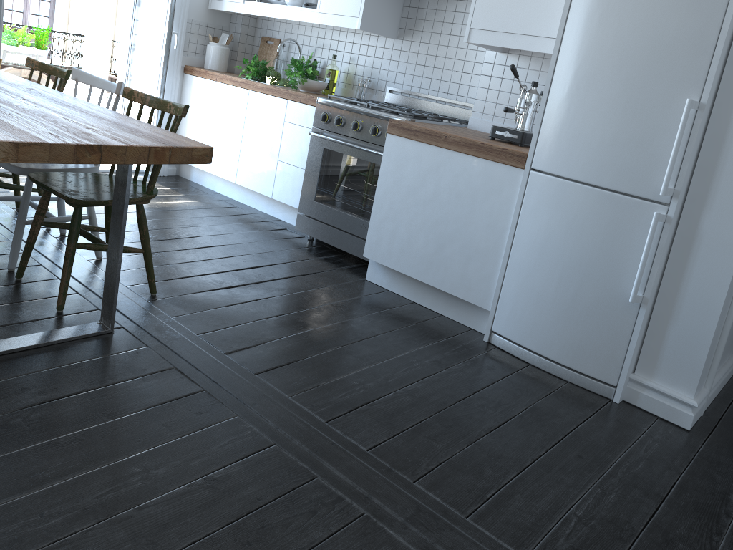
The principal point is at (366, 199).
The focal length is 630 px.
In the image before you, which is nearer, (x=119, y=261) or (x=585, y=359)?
(x=119, y=261)

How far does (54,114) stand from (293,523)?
172 cm

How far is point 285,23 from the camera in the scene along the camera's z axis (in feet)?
16.0

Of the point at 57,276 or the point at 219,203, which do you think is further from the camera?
the point at 219,203

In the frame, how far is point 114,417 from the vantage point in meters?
1.80

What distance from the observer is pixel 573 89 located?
2.57 meters

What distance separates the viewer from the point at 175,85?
4.82 m

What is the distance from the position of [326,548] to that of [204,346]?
1023 mm

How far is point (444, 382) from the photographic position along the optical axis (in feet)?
7.88

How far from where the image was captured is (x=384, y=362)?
2.48 metres

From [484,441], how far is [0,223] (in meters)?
2.60

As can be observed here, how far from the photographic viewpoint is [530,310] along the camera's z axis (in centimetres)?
272

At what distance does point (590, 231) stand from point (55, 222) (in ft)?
7.18

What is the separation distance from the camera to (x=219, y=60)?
4.84 meters

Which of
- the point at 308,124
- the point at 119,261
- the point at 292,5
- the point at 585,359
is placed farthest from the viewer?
the point at 292,5

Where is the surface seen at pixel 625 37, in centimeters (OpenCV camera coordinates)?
(100, -62, 242)

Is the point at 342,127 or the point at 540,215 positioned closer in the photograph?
the point at 540,215

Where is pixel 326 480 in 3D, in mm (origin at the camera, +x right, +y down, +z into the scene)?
(-107, 758, 1704)

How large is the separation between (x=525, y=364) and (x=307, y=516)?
1.43 metres

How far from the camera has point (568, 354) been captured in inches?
103

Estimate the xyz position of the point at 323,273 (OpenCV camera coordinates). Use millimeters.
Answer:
(-229, 399, 3395)

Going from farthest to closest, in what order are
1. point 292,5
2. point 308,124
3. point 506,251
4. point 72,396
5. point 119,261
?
point 292,5, point 308,124, point 506,251, point 119,261, point 72,396

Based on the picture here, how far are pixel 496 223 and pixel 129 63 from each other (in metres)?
14.6
